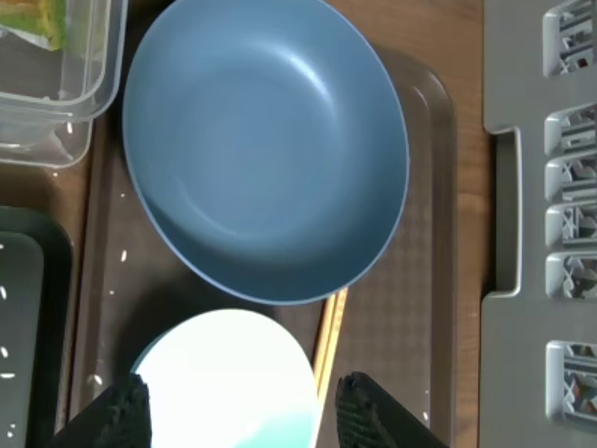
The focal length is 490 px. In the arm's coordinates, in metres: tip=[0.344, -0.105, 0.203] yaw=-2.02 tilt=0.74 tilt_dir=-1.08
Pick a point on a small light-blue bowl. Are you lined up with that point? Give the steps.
Small light-blue bowl: at (268, 152)
Going straight down, the gripper lands at: (68, 324)
Error right in the image ≈ 0.131 m
Error up in the image ≈ 0.115 m
Image right, in the arm's axes = (cos(yaw), sin(yaw)) = (cos(-2.02), sin(-2.02)) = (-0.434, -0.901)
Image up, in the arm's axes = (-sin(yaw), cos(yaw)) = (0.901, -0.434)
Move = error right * image right + error up * image up = 0.131 * (-0.434, -0.901) + 0.115 * (0.901, -0.434) = (0.047, -0.168) m
New position = tip + move = (0.344, -0.105) + (0.047, -0.168) = (0.391, -0.273) m
Distance to move = sqrt(0.047^2 + (-0.168)^2) = 0.174 m
Lined up (within 0.02 m)? 0.174 >= 0.02, so no
